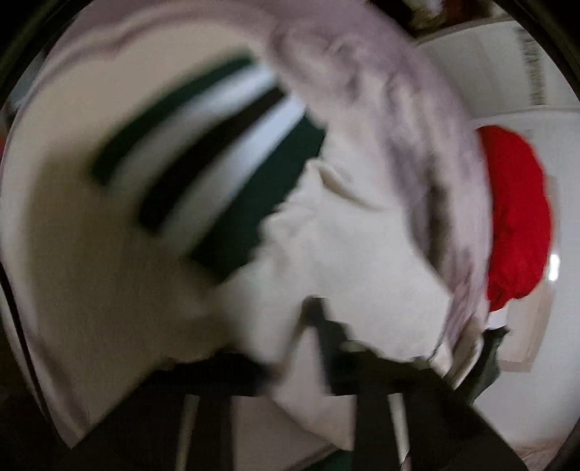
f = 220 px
* **camera range to the surface at [461, 377]:** 49 cm.
